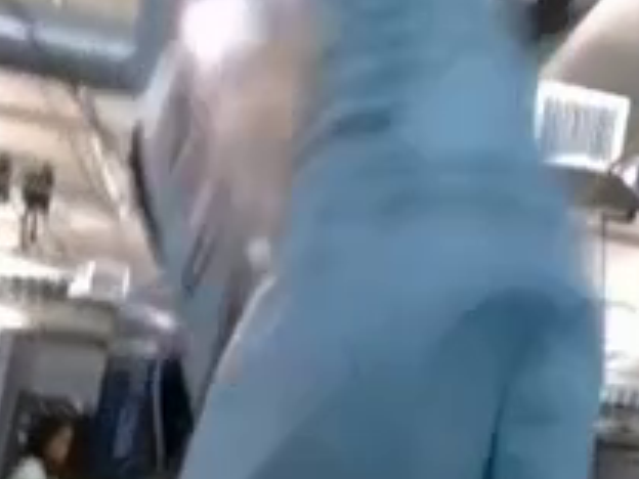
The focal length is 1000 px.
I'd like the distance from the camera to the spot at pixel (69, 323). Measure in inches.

About 163.7 in

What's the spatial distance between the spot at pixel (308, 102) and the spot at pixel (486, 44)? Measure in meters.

About 0.019 m

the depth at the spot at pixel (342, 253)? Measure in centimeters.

About 9.6 cm

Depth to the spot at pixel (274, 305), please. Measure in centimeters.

About 9.7 cm

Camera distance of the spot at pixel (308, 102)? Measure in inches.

About 4.2 in

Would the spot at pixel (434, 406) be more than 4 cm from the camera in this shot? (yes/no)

Yes

